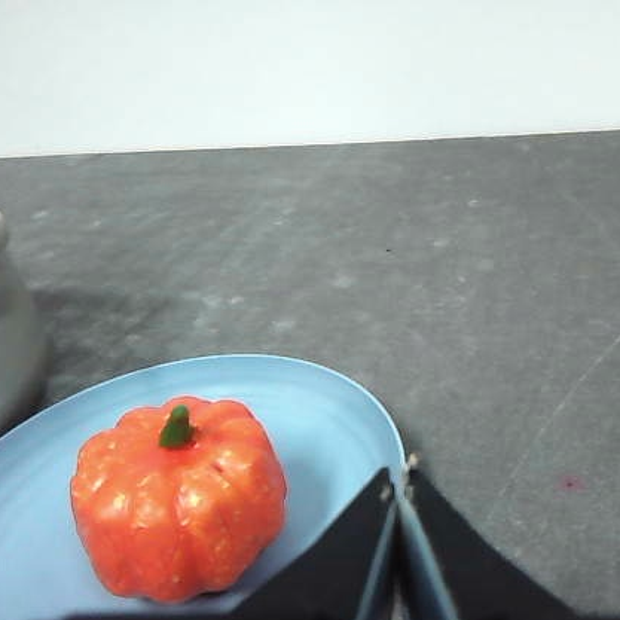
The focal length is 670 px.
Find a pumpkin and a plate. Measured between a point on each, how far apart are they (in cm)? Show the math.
Pumpkin: at (179, 498), depth ≈ 23.0 cm
Plate: at (0, 550), depth ≈ 28.5 cm
Difference in the image plane ≈ 9.9 cm
Depth difference = 28.5 - 23.0 = 5.5 cm
Straight-line distance = √(difference in the image plane² + depth difference²) = √(9.9² + 5.5²) = 11.3 cm
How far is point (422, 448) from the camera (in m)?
0.320
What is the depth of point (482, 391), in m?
0.350
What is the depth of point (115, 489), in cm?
23.3
